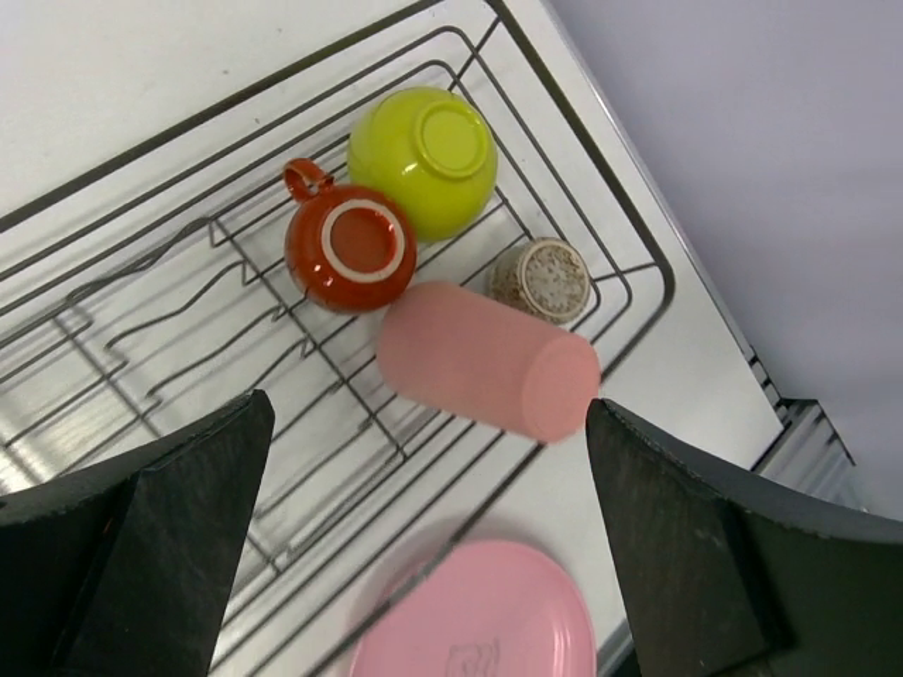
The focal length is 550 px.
> how much further forward from the gripper tips to the lime-yellow bowl at x=421, y=147
Measure in cm.
23.9 centimetres.
> how much further forward from the gripper tips to the pink plate at x=500, y=612
Measure in cm.
2.8 centimetres.
> how much further forward from the gripper tips to the dish rack at x=151, y=302
Measure in cm.
16.0 centimetres.
> What's the sideways correction so the jaws line up with the lime-yellow bowl at x=421, y=147 in cm?
From here, 1.5 centimetres left.
> Is the gripper to the left of the dish rack at x=151, y=302 in the image?
no
> what sideways move puts the gripper in line with the pink plate at x=500, y=612 in cm?
Roughly 4.5 centimetres right.
